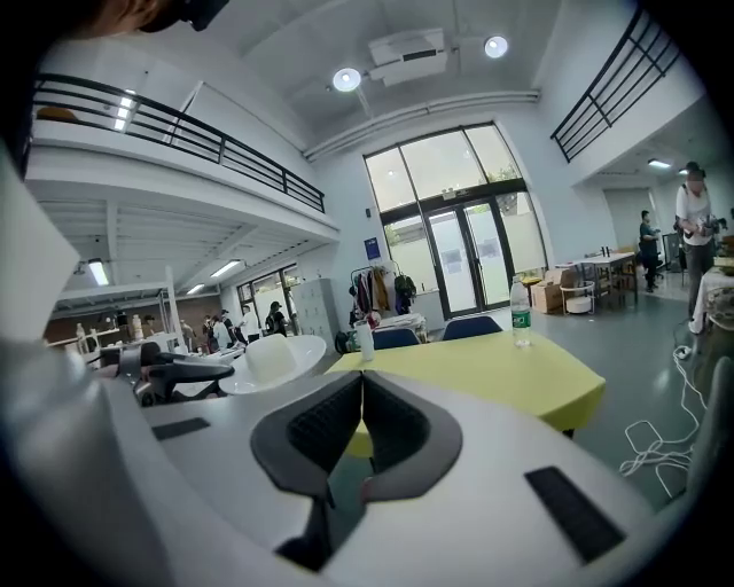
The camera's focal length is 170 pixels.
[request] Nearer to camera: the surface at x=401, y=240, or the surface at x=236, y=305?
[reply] surface at x=401, y=240
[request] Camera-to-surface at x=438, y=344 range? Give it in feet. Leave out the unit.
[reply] 3.1
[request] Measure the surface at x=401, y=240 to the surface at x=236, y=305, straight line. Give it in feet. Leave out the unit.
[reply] 18.9
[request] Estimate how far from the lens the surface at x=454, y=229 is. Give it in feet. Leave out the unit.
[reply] 11.1
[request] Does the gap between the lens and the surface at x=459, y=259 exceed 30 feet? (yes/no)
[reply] No
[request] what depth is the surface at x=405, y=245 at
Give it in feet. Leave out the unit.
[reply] 12.3
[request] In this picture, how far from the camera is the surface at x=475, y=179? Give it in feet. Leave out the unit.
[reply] 10.1
